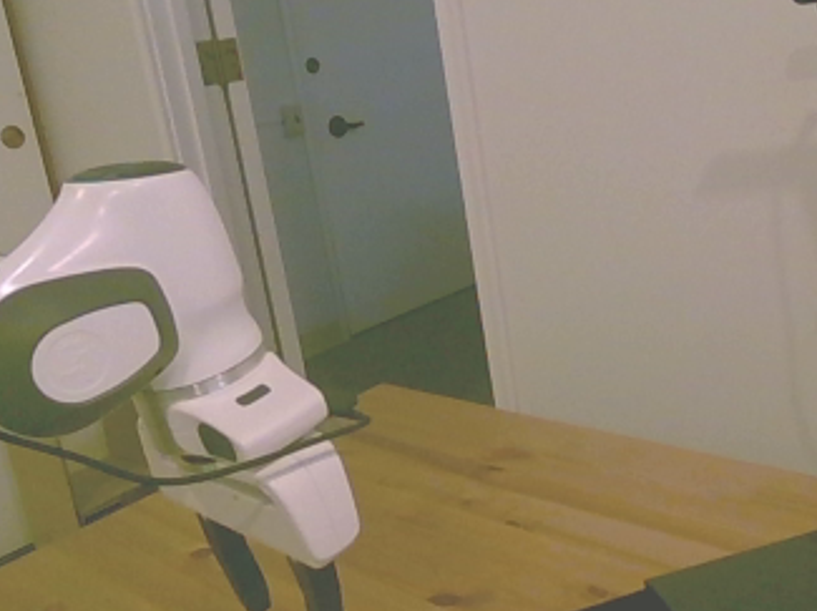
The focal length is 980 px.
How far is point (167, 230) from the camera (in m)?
0.568
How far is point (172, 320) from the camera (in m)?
0.561
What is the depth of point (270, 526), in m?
0.621
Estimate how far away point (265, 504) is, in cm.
61.3
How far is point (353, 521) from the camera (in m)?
0.611
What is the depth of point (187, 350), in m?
0.586
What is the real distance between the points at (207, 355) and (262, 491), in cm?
9.3
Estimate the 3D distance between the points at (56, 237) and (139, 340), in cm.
7.2
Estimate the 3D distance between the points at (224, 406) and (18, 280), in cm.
13.7
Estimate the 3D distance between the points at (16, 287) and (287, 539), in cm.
22.0
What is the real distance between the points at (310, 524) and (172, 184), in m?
0.216
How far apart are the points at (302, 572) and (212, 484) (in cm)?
8.6
